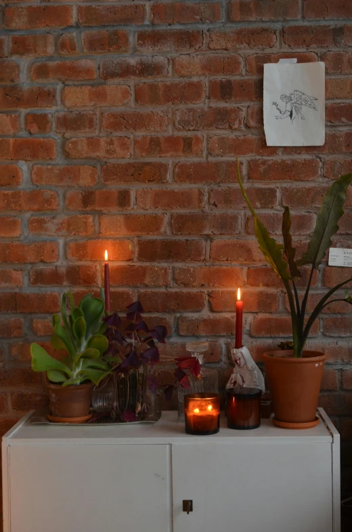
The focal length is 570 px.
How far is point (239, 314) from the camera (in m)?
1.625
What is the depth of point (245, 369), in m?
1.671
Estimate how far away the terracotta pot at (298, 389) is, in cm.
155.2
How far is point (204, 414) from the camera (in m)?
1.501
